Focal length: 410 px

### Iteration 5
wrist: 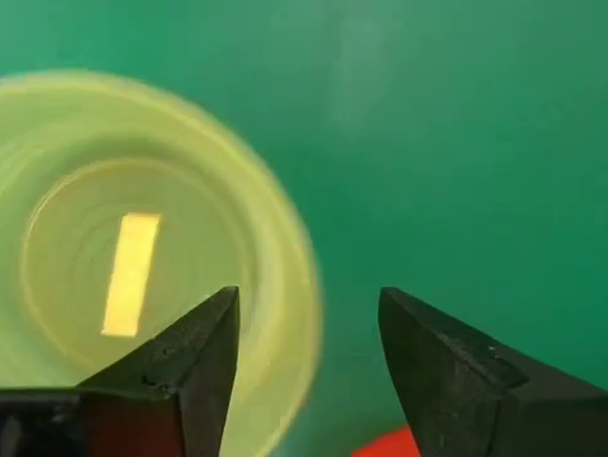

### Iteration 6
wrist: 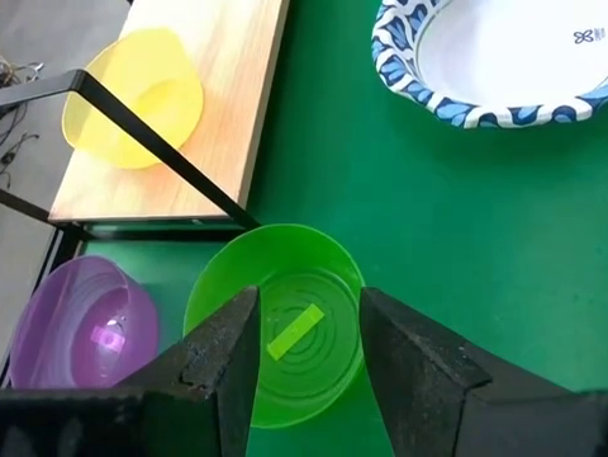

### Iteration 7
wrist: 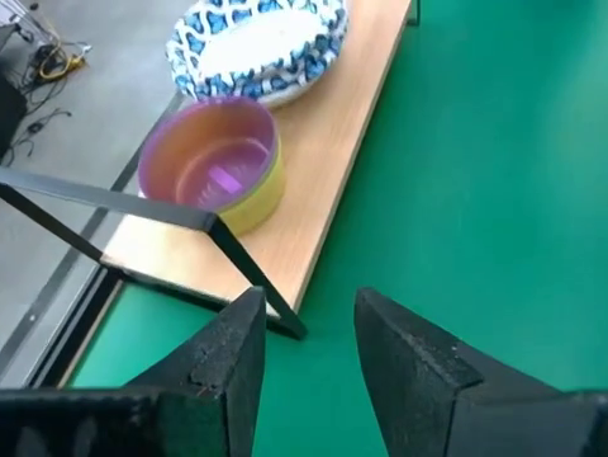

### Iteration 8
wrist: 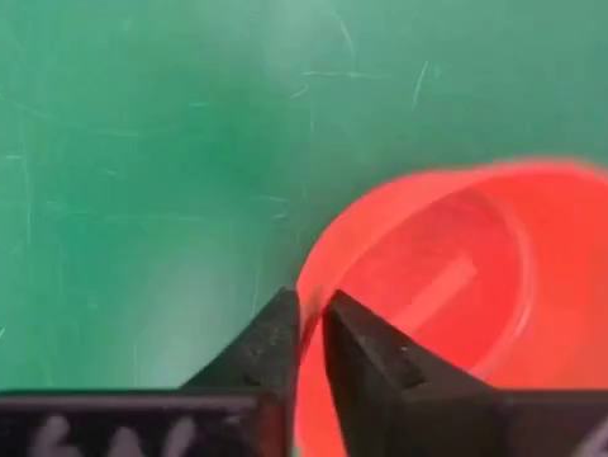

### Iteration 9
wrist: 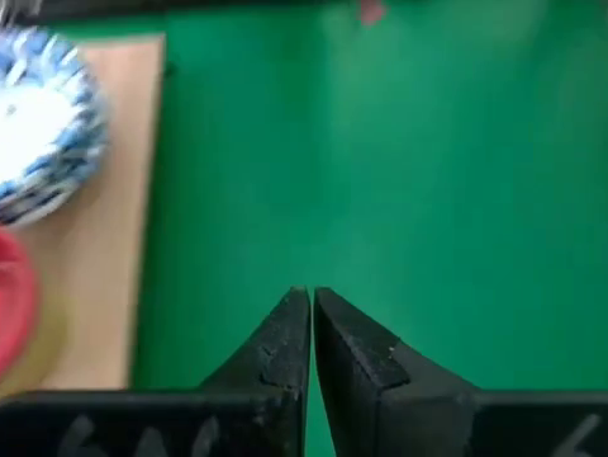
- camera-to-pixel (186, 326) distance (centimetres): 32.8
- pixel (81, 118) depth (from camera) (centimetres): 29.5
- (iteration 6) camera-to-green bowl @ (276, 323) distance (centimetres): 28.3
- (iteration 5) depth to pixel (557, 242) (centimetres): 16.0
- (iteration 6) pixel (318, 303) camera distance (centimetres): 27.8
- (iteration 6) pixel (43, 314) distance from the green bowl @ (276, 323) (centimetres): 19.9
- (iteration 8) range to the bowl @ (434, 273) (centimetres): 13.5
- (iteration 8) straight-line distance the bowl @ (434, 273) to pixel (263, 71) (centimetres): 8.3
